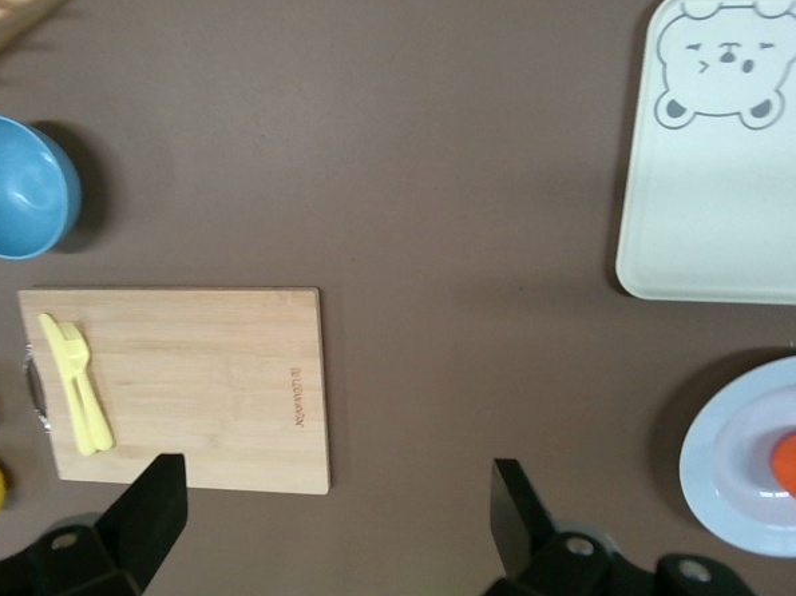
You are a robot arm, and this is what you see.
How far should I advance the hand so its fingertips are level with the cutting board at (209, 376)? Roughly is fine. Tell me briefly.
15 inches from the fingertips.

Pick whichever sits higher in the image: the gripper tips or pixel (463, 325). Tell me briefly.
Pixel (463, 325) is higher in the image.

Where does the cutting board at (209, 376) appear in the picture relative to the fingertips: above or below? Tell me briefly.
The cutting board at (209, 376) appears above the fingertips in the picture.

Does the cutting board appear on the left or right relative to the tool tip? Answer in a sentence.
The answer is left.

